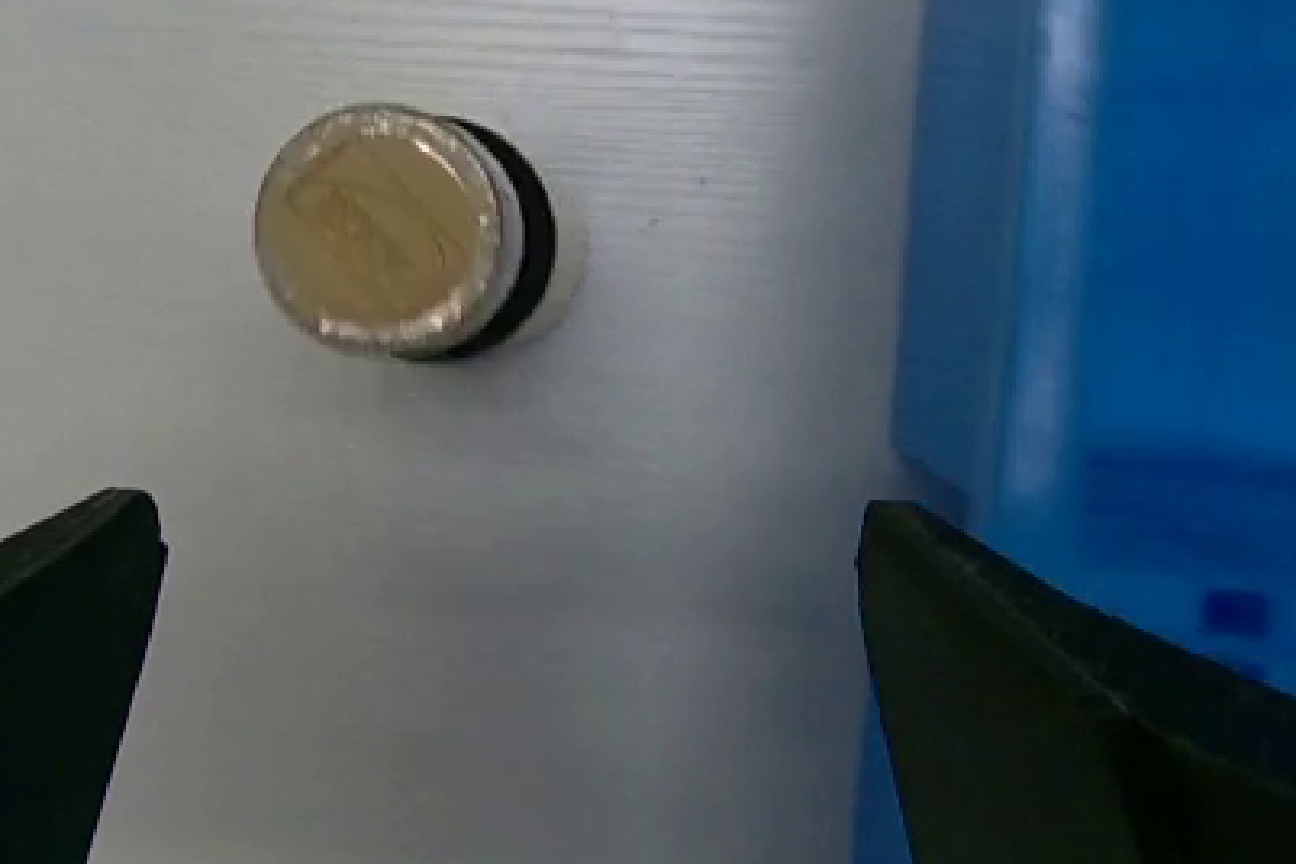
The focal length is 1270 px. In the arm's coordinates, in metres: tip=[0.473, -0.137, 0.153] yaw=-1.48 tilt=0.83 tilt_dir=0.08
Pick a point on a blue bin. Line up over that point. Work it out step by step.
Blue bin: at (1255, 211)
Going straight down, the gripper lands at: (522, 420)
Offset right in the image ≈ 0.163 m
Offset up in the image ≈ 0.048 m
Image right, in the arm's axes = (cos(yaw), sin(yaw)) = (cos(-1.48), sin(-1.48)) = (0.091, -0.996)
Image up, in the arm's axes = (-sin(yaw), cos(yaw)) = (0.996, 0.091)
Move = offset right · image right + offset up · image up = 0.163 · (0.091, -0.996) + 0.048 · (0.996, 0.091) = (0.063, -0.158) m
Goal = tip + move = (0.473, -0.137) + (0.063, -0.158) = (0.536, -0.295) m
Distance to move = √(0.063² + (-0.158)²) = 0.170 m
Lined up already (within 0.02 m)? 0.170 ≥ 0.02, so no
